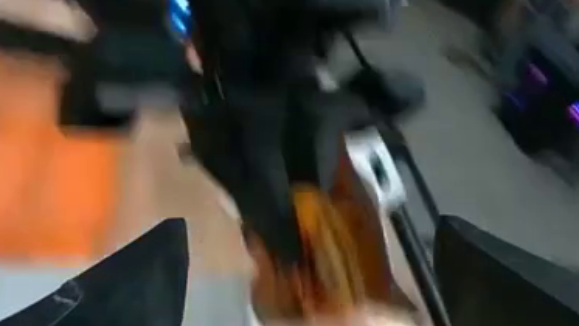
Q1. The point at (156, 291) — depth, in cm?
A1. Around 8.1 centimetres

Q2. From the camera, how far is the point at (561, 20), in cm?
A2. Around 363.5 centimetres

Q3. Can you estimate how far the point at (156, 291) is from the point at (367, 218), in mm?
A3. Around 145 millimetres

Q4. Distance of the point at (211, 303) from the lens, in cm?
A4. Around 43.8 centimetres

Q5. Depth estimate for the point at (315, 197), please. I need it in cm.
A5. Around 23.0 centimetres

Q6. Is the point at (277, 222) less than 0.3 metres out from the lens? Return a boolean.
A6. True

